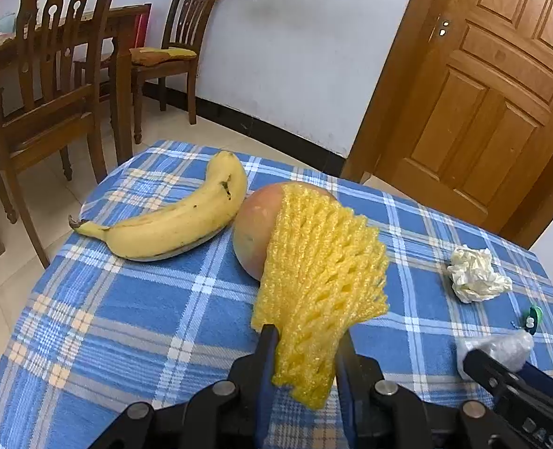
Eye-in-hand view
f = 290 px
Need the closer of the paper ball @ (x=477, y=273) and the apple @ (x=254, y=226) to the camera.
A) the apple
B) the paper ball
A

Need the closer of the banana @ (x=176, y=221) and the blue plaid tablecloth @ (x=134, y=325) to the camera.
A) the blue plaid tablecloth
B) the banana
A

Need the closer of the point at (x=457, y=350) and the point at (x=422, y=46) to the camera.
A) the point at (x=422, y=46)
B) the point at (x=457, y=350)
B

